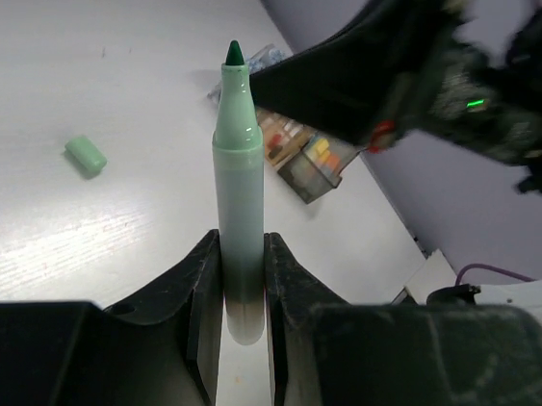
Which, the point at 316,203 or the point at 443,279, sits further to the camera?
the point at 443,279

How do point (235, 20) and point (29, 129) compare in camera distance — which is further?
point (235, 20)

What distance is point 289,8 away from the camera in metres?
0.866

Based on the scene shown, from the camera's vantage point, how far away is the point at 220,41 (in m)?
0.665

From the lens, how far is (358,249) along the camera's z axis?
0.632 metres

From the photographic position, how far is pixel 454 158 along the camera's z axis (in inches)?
28.89

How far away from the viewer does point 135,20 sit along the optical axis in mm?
549

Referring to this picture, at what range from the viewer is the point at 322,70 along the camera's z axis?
8.49 inches

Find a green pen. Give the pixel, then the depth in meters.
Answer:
(239, 154), 0.099 meters

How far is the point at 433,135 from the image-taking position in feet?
0.792

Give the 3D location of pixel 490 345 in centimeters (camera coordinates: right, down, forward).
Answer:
(2.0, 1.3, 3.4)

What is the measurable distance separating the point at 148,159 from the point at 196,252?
0.365 meters

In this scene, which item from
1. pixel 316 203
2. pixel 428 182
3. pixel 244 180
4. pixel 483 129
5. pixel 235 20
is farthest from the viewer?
pixel 428 182

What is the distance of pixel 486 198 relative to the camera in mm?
718

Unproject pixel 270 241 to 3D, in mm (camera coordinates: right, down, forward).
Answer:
(0, 13, 127)

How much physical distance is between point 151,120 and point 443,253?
64.0 cm

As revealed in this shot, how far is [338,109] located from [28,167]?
0.307m

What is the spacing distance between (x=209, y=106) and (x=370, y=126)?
38.6 centimetres
